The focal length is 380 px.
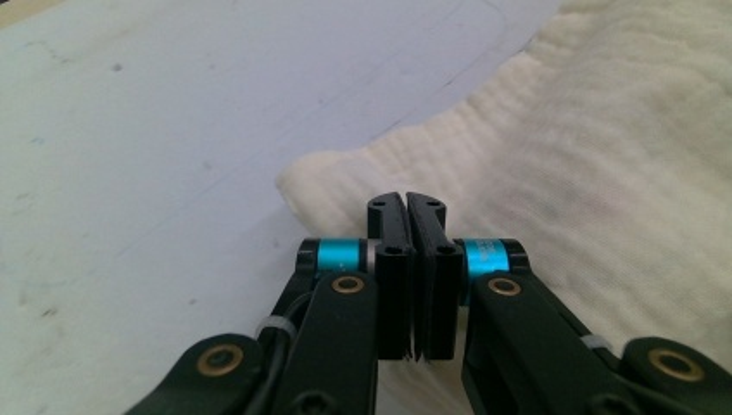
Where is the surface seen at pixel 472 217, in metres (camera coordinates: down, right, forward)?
(0.004, 0.042, 0.147)

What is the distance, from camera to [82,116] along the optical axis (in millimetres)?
201

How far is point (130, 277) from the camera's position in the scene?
154mm

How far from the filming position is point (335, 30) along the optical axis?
22.7cm

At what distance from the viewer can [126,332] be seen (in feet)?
0.47

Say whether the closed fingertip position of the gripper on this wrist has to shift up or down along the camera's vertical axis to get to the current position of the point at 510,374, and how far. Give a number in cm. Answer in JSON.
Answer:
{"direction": "down", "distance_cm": 1.8}

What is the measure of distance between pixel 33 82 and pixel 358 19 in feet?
0.64

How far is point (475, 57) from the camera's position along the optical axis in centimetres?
20.9

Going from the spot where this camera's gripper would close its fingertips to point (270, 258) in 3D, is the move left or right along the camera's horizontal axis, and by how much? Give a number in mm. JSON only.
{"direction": "left", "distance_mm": 49}

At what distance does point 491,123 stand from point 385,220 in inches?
4.18

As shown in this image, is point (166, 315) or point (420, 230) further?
point (166, 315)

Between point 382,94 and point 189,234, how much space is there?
0.12m

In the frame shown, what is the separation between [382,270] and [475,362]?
0.085 feet

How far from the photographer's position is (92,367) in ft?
0.45

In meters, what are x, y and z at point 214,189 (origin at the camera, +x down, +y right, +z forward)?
(-0.008, -0.070, 0.173)

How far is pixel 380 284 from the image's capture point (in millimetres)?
81

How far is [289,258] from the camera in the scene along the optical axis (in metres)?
0.15

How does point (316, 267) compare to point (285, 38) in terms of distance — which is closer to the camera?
point (316, 267)

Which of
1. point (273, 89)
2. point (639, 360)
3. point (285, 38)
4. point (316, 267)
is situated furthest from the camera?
point (285, 38)

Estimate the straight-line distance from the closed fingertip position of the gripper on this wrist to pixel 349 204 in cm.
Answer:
3.0

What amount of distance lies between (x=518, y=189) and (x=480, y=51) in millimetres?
104

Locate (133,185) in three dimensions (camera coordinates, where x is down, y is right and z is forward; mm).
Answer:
(-10, -110, 177)

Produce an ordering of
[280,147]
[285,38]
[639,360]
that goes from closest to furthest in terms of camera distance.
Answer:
[639,360] → [280,147] → [285,38]

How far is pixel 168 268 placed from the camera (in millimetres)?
155

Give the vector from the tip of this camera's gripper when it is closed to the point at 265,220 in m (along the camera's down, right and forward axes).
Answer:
(-0.002, -0.054, 0.051)

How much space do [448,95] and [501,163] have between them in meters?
0.05

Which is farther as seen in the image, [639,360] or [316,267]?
[316,267]
